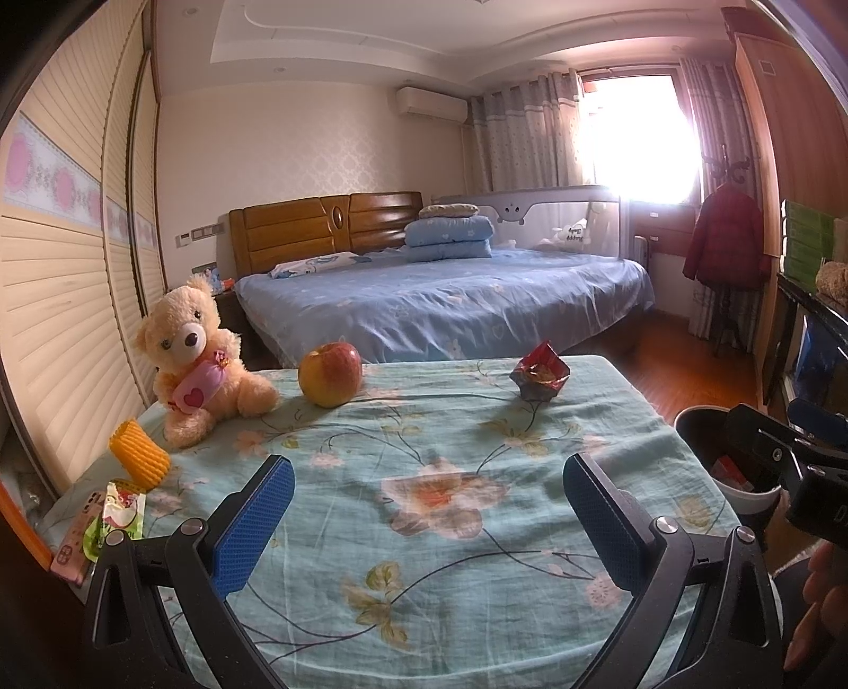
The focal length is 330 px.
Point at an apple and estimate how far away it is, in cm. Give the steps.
Location: (331, 369)
Endpoints: (301, 390), (361, 360)
Size in pixels = √((361 - 301)² + (390 - 360)²) = 67 px
Actual size ≈ 9.3 cm
Distance = focal length · actual size / size in pixels = 330 · 9.3 / 67 = 45.8 cm
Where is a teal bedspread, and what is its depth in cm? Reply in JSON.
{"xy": [428, 553], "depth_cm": 22.3}
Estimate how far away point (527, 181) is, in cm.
267.3
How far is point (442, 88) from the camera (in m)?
2.44
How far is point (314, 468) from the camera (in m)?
0.32
